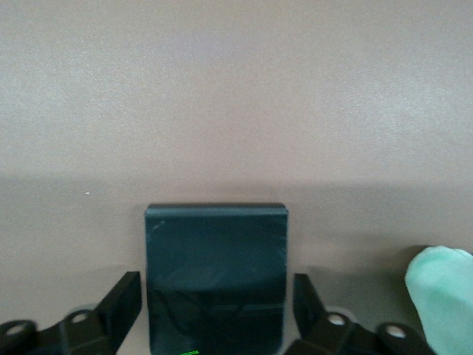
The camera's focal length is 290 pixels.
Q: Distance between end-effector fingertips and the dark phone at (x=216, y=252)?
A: 1.5 inches in a straight line.
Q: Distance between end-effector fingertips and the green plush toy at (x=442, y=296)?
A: 4.5 inches in a straight line.
